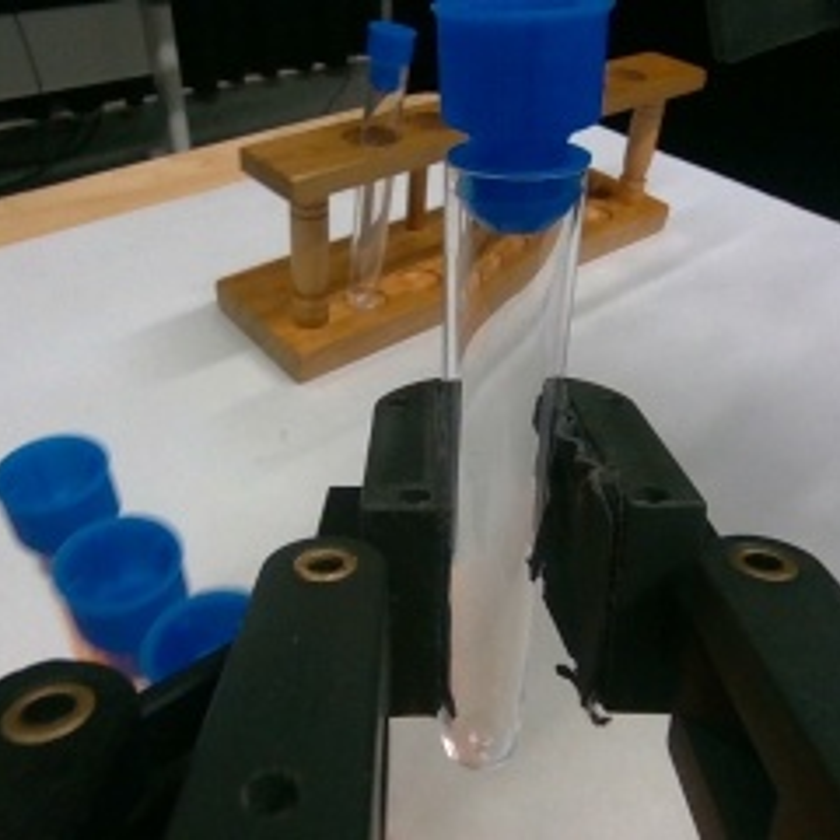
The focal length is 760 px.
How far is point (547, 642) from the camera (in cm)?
22.5
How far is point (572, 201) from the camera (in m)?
0.064
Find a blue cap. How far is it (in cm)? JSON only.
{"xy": [113, 568], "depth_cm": 9.9}
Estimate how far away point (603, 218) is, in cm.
40.8
